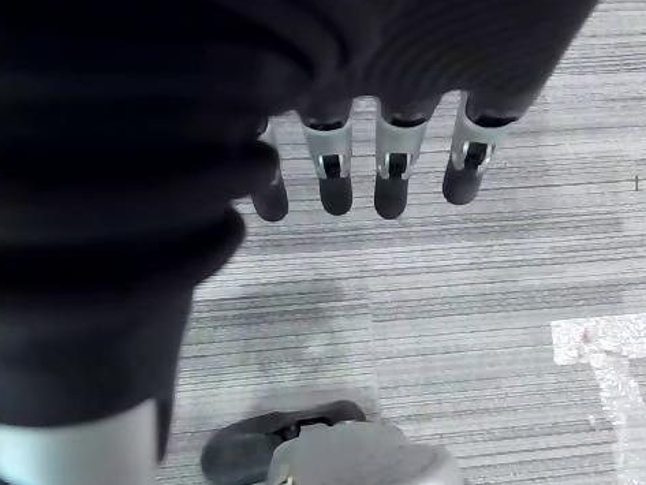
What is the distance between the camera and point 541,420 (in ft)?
1.721

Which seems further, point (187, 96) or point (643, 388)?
point (643, 388)

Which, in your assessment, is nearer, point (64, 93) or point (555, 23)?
point (64, 93)

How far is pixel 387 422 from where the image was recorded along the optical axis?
51.3 cm

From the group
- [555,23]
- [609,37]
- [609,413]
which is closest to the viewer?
[555,23]

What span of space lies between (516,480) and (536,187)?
0.368 m

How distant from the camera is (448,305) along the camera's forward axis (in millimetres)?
551

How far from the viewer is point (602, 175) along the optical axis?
0.594 meters

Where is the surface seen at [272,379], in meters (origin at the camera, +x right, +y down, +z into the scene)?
(-0.059, 0.161, 0.516)

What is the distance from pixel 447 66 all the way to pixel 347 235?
1.582 ft

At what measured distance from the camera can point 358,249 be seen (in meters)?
0.561

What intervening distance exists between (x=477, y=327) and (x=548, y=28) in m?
0.517

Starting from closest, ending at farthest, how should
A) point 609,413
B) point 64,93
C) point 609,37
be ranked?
point 64,93
point 609,413
point 609,37

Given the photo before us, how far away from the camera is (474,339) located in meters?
0.544

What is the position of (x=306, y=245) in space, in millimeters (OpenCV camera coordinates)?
(-21, 4, 554)

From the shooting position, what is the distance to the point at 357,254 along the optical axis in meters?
0.558

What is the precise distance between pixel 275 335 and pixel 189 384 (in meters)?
0.111

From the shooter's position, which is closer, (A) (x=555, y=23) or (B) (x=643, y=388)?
(A) (x=555, y=23)

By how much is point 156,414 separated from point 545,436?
57.7cm

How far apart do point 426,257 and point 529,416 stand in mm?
225

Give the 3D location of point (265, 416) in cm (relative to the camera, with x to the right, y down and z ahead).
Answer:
(-6.5, 19.8, 50.2)

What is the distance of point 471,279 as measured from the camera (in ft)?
1.836

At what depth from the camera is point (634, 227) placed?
576 millimetres
